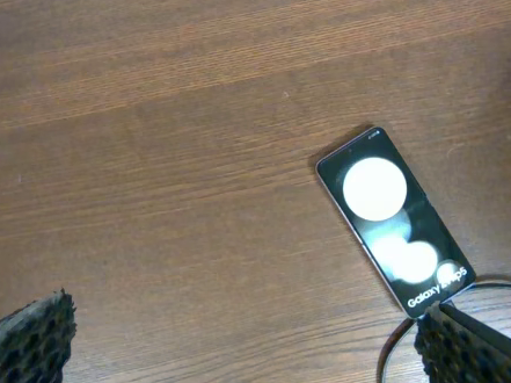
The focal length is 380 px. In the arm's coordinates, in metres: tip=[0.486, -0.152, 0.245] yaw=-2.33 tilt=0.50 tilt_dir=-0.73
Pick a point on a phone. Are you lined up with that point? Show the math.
Phone: pixel (376, 192)
Spot straight below the gripper: (257, 236)
Offset right in the image ≈ 0.105 m
Offset up in the image ≈ 0.040 m
Image right, in the arm's axes = (cos(yaw), sin(yaw)) = (cos(-2.33), sin(-2.33)) = (-0.688, -0.725)
Image up, in the arm's axes = (-sin(yaw), cos(yaw)) = (0.725, -0.688)
Move = offset right × image right + offset up × image up = 0.105 × (-0.688, -0.725) + 0.040 × (0.725, -0.688) = (-0.043, -0.104) m
New position = tip + move = (0.486, -0.152) + (-0.043, -0.104) = (0.443, -0.256) m
Length of the move = √((-0.043)² + (-0.104)²) = 0.113 m
Lined up (within 0.02 m)? 0.113 ≥ 0.02, so no
